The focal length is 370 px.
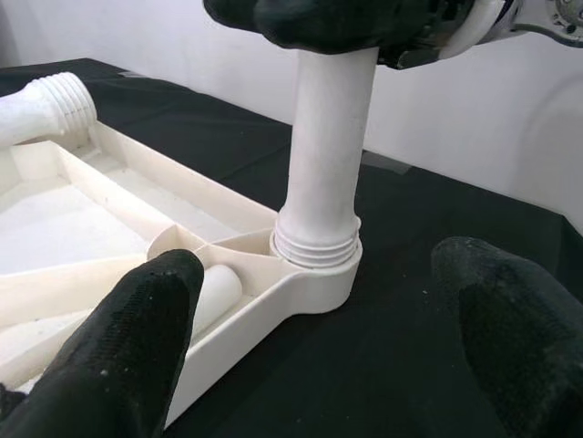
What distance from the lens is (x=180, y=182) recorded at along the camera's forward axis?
35.3 centimetres

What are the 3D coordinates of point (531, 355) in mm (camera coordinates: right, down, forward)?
(41, 24, 64)

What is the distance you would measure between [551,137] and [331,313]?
0.28 meters

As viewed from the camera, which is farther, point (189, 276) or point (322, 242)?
point (322, 242)

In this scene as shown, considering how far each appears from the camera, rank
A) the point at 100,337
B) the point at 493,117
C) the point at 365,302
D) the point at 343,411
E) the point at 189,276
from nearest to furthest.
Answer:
1. the point at 100,337
2. the point at 189,276
3. the point at 343,411
4. the point at 365,302
5. the point at 493,117

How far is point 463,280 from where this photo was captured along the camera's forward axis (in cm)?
8.2

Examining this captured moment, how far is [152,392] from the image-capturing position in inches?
2.59

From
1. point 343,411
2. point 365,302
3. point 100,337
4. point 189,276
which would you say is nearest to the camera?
point 100,337

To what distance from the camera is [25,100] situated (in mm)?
346

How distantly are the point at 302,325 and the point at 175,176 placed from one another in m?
0.20

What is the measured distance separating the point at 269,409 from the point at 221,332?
4.9 centimetres

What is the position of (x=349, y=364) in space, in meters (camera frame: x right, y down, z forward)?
(0.033, 0.088, 0.223)

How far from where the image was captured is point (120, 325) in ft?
0.21

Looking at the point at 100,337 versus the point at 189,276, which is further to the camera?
the point at 189,276

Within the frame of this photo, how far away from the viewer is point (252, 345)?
0.746 ft

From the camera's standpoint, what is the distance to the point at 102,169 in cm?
39.3

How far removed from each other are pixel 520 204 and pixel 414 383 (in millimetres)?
266

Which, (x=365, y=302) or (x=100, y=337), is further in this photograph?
(x=365, y=302)

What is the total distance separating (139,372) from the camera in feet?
0.21

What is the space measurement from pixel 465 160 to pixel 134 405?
42.4 cm

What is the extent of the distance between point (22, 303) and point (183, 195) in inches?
6.43

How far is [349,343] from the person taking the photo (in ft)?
0.77

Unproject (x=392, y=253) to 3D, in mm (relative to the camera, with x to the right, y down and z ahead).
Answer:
(82, 29, 312)
